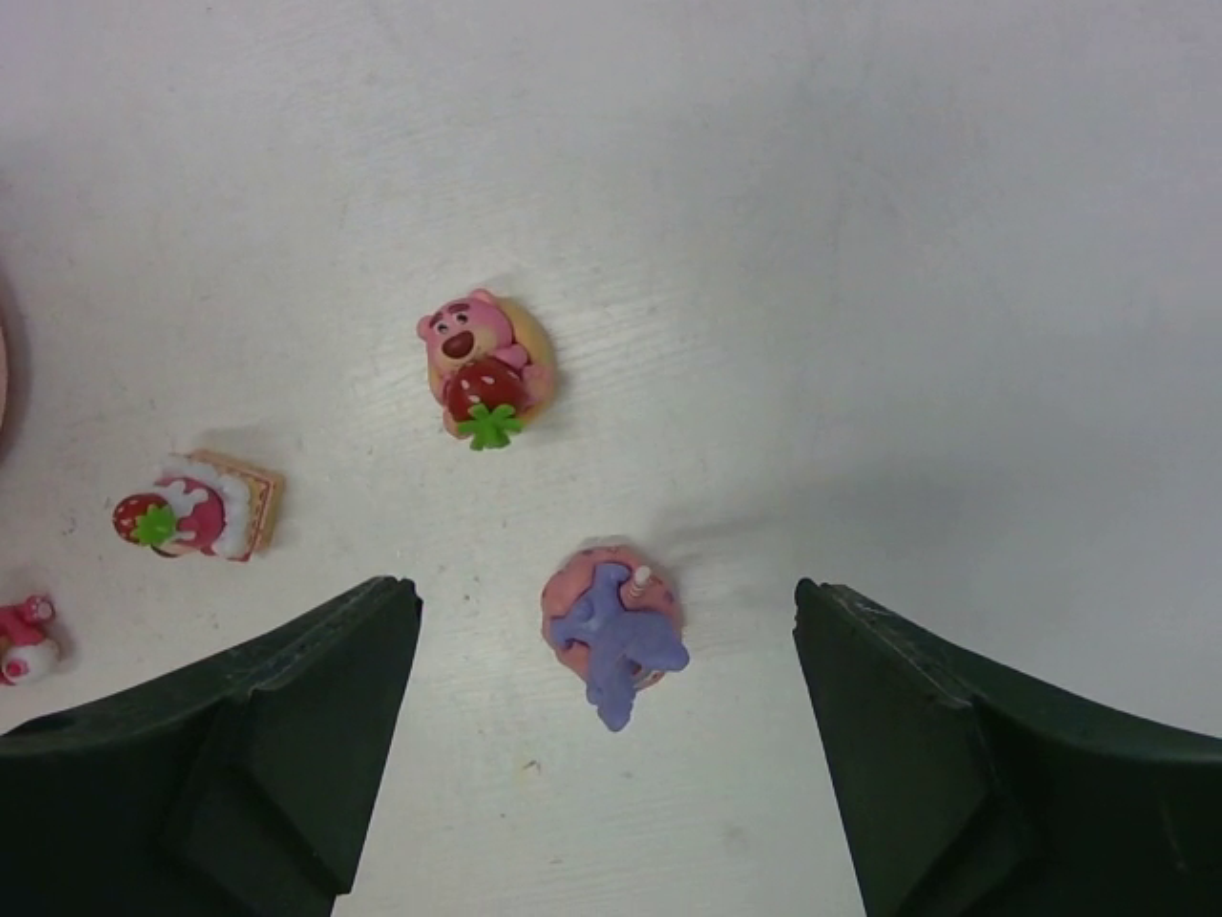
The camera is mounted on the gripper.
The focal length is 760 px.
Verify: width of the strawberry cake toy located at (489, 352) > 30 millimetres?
Yes.

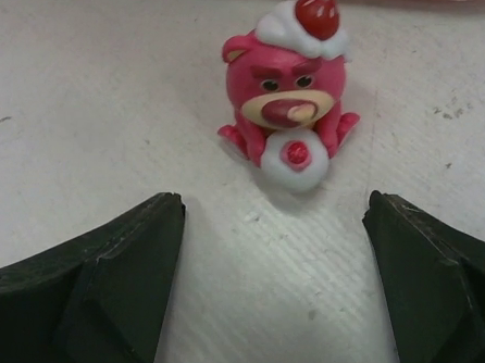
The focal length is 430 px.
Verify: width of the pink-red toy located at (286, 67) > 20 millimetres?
Yes.

